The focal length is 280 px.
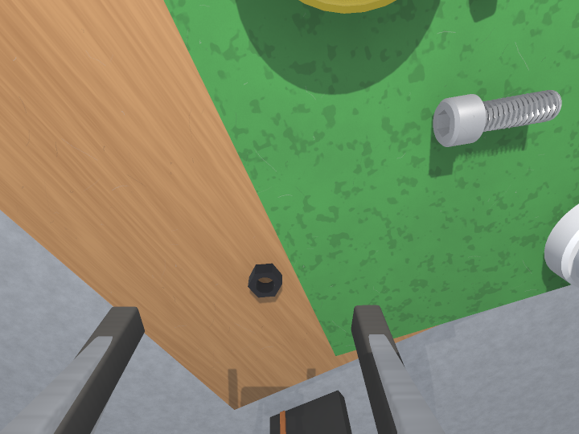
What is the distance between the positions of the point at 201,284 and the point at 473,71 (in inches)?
10.42

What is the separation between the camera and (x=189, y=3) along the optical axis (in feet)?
0.547

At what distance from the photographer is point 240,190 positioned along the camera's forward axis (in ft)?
0.718

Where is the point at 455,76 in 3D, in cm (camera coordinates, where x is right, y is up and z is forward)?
(11.1, 9.4, 19.0)

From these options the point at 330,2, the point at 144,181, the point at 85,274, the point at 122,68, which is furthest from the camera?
the point at 85,274

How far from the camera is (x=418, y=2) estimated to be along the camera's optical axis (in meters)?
0.171

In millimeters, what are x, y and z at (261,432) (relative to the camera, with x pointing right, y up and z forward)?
(-191, -1487, 1961)

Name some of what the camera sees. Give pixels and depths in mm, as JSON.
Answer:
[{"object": "nut", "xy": [264, 287], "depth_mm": 253}, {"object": "bolt", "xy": [490, 116], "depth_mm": 179}]

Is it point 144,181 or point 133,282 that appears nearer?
point 144,181

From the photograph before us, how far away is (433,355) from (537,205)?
179.5 centimetres

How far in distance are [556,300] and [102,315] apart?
2.388 meters

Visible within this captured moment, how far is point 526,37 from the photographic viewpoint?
18.2 cm

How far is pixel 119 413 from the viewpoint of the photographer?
1800 mm

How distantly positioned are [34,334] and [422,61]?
204.4 centimetres

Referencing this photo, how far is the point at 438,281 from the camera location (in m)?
0.267

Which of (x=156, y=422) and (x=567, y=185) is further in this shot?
(x=156, y=422)

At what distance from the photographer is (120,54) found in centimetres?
17.7

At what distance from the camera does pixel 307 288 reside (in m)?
0.264
